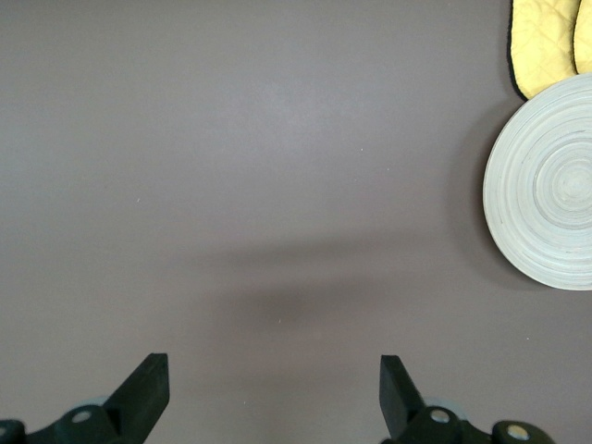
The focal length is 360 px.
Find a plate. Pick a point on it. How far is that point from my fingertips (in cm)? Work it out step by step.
Where the fingertips would meet: pixel (276, 361), depth ≈ 16.4 cm
Plate: pixel (537, 185), depth ≈ 50.5 cm
Ahead = object depth − fingertip depth = 50.5 − 16.4 = 34.1 cm
Right of the fingertips ≈ 35.0 cm
Down from the fingertips ≈ -12.0 cm
Distance = √(ahead² + right² + down²) = √(34.1² + 35.0² + (-12.0)²) = 50.3 cm
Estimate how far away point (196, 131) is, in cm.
50.9
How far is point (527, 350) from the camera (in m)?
0.559
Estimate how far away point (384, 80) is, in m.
0.495
